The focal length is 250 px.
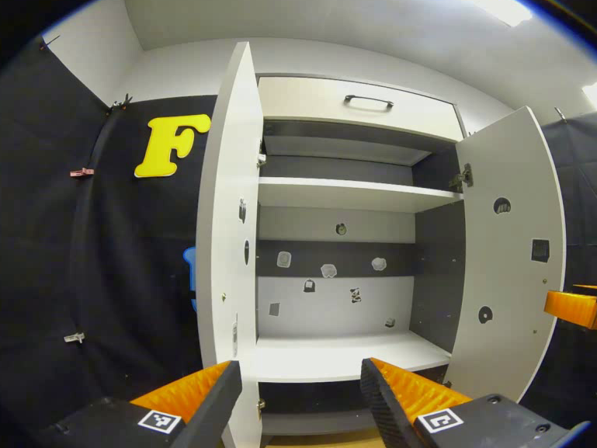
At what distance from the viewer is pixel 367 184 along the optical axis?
1.511 feet

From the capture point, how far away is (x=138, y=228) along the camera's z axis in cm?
72.6

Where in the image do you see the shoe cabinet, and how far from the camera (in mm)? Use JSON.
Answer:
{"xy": [346, 196], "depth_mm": 539}

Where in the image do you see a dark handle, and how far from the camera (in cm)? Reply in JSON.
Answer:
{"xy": [369, 99], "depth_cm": 47.3}

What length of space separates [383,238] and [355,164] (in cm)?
26.7

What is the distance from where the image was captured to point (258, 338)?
2.083 feet

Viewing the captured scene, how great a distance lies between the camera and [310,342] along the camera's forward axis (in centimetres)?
61.3

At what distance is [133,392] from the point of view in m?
0.591

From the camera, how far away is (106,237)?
69.0 centimetres

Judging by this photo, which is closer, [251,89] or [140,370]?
[251,89]

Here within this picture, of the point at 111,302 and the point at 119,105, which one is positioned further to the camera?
the point at 119,105

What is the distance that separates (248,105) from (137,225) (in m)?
0.668

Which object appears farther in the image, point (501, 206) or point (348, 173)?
point (348, 173)

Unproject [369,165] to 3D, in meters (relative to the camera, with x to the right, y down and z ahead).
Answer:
(0.218, -0.209, 0.735)

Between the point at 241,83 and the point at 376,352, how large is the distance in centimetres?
65.5

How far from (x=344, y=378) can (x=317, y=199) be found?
0.456 metres

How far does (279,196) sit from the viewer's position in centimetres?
55.9

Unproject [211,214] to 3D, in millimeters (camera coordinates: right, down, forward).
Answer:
(-72, -10, 197)

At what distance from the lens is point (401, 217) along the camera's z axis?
0.719 metres
